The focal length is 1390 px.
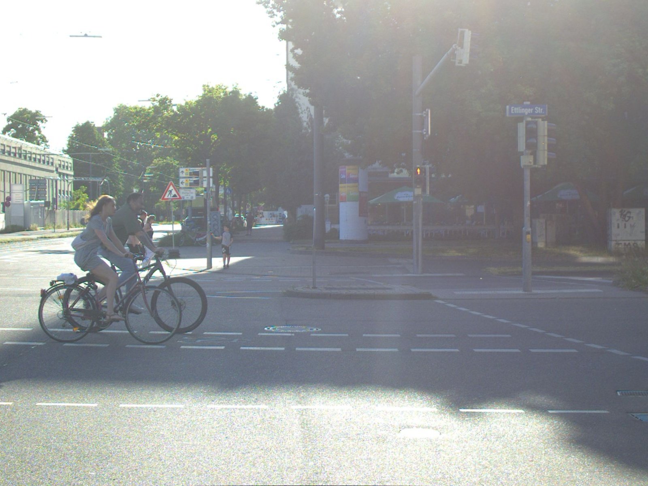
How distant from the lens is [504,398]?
12462mm

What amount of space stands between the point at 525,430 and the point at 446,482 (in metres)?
2.29

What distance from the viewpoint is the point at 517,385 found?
13.5m

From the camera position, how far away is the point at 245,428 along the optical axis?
33.9 ft

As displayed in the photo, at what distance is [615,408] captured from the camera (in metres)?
11.9

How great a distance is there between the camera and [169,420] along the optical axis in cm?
1073

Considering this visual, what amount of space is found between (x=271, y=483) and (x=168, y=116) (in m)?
71.3

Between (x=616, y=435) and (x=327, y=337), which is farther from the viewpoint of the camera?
(x=327, y=337)

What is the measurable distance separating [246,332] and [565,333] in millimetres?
4297

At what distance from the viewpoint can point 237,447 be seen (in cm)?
947

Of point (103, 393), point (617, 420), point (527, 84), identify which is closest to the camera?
point (617, 420)

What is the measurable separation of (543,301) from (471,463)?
14718mm

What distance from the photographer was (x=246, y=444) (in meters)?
9.70

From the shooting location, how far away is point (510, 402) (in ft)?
40.0

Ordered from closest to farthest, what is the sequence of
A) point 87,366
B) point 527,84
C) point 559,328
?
point 87,366 → point 559,328 → point 527,84

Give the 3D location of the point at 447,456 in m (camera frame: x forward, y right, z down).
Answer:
(9.37, 0.83, 1.43)

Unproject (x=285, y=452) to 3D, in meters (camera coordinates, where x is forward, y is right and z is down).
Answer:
(9.34, -0.26, 1.40)

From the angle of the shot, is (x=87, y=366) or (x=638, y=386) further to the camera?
(x=87, y=366)

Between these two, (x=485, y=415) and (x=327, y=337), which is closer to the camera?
(x=485, y=415)

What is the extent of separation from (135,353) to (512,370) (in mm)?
4257

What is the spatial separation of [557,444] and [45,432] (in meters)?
3.67

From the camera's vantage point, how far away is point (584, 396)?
41.8 feet

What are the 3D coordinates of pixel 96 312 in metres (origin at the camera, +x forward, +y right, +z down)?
(16.62, -2.73, 0.83)
